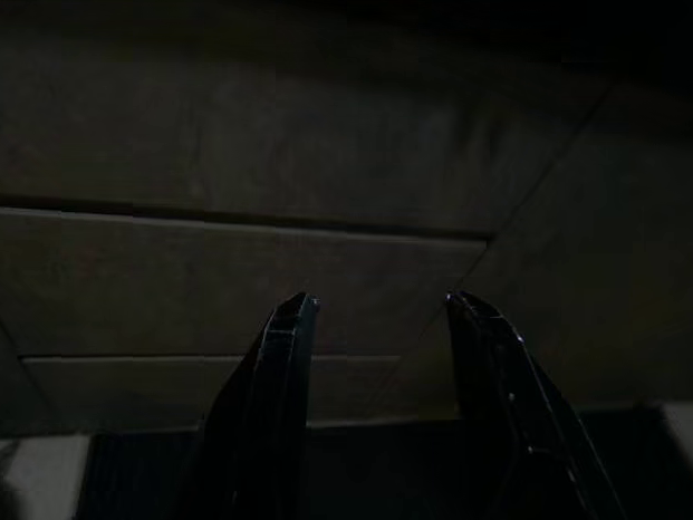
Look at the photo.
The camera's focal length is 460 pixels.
I need to know: is point [489, 218] over 40 cm from the camera?
Answer:
Yep
Camera distance of point [345, 166]? Report lengths in centimeters. Reply in plain English.
Answer:
The z-distance from the camera to point [345, 166] is 40.3 cm.
What is the true 3D distance from point [345, 166] to point [489, 218]? Report lengths in centimeters. Reply in plain English.
Answer:
From point [345, 166] to point [489, 218] it is 17.4 cm.
ok so point [67, 509] and point [69, 270], which one is further away from the camera in this shot
Reply in plain English.
Answer:
Of the two, point [67, 509] and point [69, 270], the farther is point [67, 509].
In the actual world, point [499, 116] is how far from point [69, 270]? Report lengths in centimeters. Reply in plain English.
Answer:
The distance from point [499, 116] to point [69, 270] is 44.1 cm.
From this vantage point, how far off is point [48, 357]? Report lengths in centimeters. Reply in plain English.
Answer:
The camera's distance to point [48, 357] comes out to 58.4 cm.
